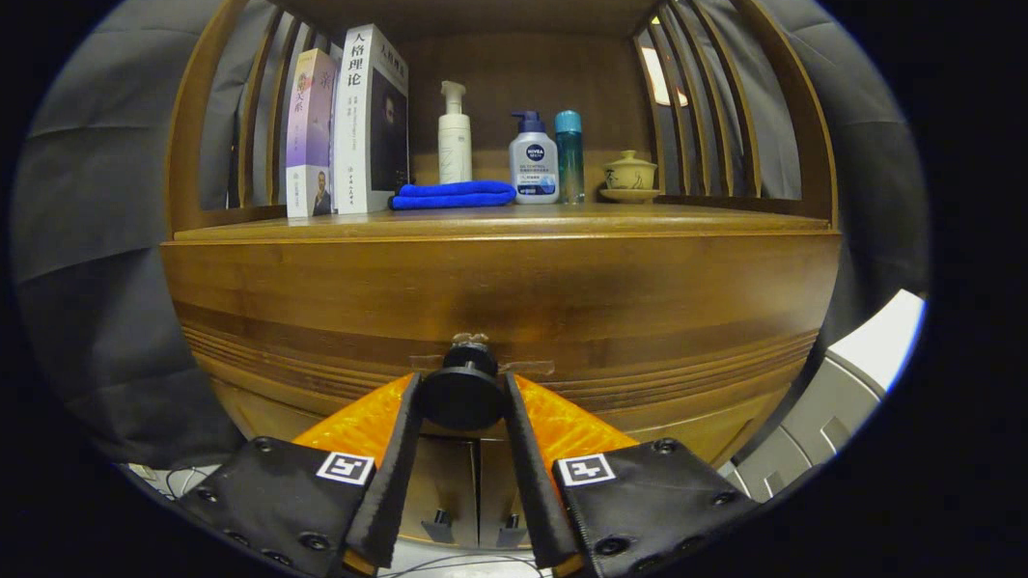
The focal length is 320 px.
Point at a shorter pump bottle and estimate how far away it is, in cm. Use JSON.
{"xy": [533, 159], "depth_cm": 37.1}
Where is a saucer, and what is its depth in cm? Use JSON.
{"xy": [630, 196], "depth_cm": 38.1}
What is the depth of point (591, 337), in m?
0.144
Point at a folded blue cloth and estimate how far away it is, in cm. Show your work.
Position in the image: (455, 194)
Opposite edges: (391, 198), (516, 192)
Span in the image = √((516 − 391)² + (198 − 192)²) = 125 px
Physical span ≈ 13.5 cm
Depth = focal length × physical span ÷ span in the image = 320 × 13.5 ÷ 125 = 34.6 cm
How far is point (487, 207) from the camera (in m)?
0.323
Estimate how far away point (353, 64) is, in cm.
27.2
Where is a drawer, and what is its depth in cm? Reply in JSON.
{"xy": [504, 308], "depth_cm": 14.7}
